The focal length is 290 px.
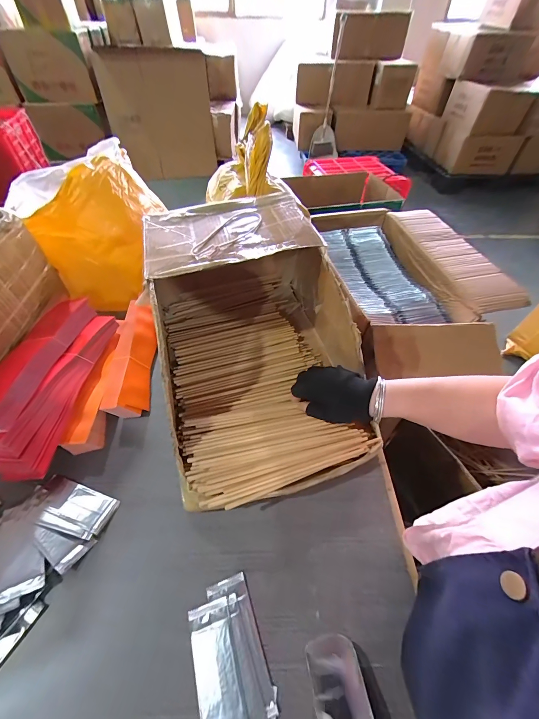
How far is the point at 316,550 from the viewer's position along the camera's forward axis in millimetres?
402

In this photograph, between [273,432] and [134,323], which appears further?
[134,323]

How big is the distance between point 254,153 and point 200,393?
48.7 cm

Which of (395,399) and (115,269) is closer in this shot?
(395,399)

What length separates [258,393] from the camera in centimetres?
50.3

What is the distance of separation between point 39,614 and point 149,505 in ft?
0.505

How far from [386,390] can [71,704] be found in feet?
1.603

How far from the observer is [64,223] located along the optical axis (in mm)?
662

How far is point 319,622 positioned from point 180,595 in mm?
172

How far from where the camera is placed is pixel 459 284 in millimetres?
696

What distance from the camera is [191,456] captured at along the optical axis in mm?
418

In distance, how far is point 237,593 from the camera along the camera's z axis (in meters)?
0.369

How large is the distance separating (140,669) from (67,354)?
45.5 cm

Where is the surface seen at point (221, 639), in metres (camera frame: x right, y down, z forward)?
(-0.054, 0.318, 0.343)

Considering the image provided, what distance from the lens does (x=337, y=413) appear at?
0.426 metres

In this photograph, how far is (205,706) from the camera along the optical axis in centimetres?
31.5

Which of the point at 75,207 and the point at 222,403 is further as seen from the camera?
the point at 75,207

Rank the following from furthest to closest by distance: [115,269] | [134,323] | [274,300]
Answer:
[115,269], [274,300], [134,323]

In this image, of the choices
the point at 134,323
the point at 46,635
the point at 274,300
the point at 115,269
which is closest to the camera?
the point at 46,635

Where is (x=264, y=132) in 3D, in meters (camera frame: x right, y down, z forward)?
(-0.009, -0.426, 0.540)

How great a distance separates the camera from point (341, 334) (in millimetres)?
502

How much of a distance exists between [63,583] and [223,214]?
603 mm

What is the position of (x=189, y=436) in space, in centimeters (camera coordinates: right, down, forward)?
(-11.8, 11.3, 43.4)
